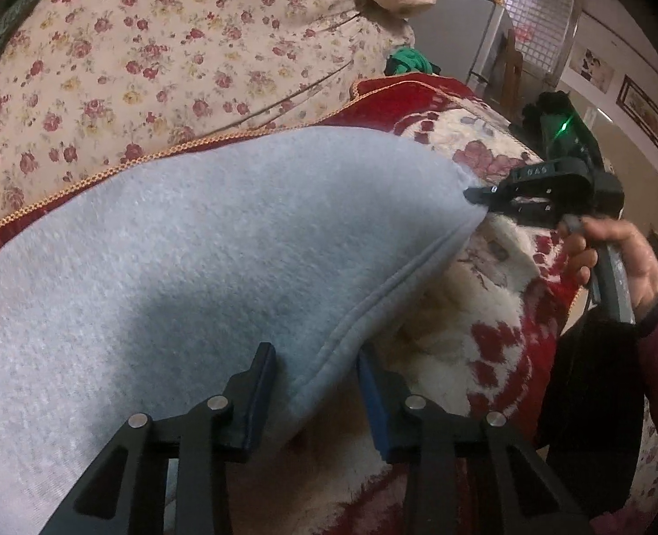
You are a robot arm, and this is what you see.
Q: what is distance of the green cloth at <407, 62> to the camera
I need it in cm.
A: I'd say 54.7 cm.
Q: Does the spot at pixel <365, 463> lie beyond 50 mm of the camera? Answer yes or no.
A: Yes.
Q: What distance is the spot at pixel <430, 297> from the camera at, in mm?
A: It's roughly 197 mm from the lens.
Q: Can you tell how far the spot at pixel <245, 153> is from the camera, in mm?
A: 227 mm from the camera.
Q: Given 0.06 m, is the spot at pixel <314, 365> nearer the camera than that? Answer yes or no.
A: No.
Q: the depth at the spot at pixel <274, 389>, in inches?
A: About 4.2 in from the camera.
